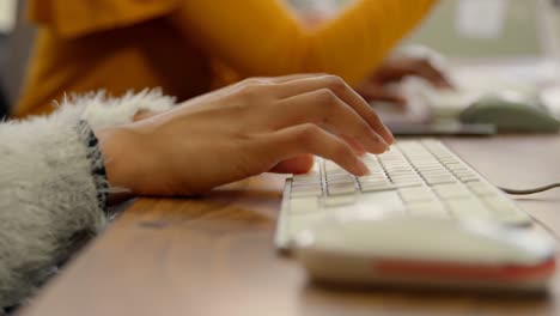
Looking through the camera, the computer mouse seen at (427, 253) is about 497 millimeters away.
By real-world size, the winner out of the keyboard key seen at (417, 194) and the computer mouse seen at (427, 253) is the computer mouse.
